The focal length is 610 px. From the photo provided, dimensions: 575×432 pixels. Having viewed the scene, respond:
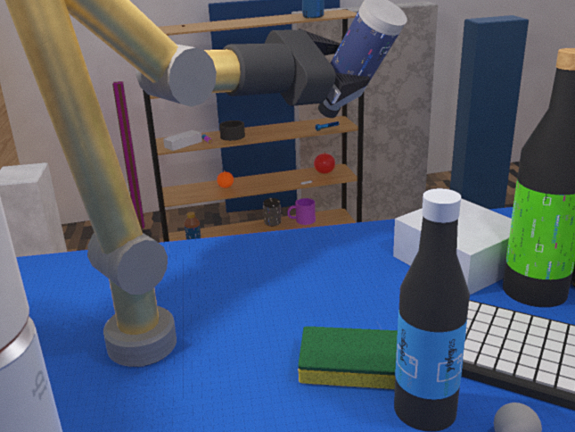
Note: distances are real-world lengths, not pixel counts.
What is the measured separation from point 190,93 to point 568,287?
1.678 ft

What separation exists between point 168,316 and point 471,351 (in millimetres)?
341

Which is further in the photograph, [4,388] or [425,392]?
[425,392]

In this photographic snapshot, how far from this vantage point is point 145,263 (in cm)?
63.8

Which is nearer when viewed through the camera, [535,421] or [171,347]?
[535,421]

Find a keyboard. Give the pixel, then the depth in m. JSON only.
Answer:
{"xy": [558, 363], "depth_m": 0.647}

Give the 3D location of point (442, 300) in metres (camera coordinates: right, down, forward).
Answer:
(0.131, 0.072, 0.526)

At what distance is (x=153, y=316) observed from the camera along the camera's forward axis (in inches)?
26.90

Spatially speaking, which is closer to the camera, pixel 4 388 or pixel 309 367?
pixel 4 388

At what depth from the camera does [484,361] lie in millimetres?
650

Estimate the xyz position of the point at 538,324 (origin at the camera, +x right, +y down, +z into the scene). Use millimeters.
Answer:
(283, 122, 706)

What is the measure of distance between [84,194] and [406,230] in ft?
1.466

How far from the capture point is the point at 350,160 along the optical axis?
2.662 meters

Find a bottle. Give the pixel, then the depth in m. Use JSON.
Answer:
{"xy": [432, 320], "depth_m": 0.532}

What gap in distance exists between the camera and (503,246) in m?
0.797

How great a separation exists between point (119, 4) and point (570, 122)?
48.9 centimetres

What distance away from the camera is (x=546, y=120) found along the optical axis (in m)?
0.695

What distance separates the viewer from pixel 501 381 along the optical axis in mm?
632

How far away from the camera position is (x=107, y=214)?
0.603 meters
